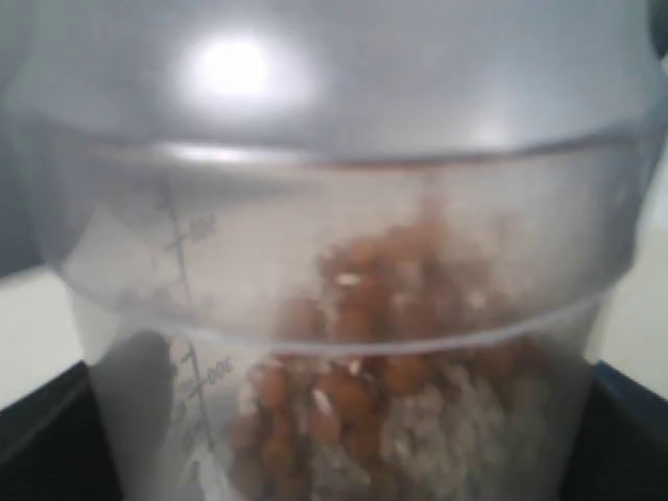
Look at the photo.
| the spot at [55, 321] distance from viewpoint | 0.508 meters |
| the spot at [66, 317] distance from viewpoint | 0.516 meters |
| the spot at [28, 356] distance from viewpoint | 0.466 meters |
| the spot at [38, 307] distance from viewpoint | 0.527 meters |
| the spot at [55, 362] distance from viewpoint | 0.461 meters |
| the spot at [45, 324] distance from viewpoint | 0.506 meters |
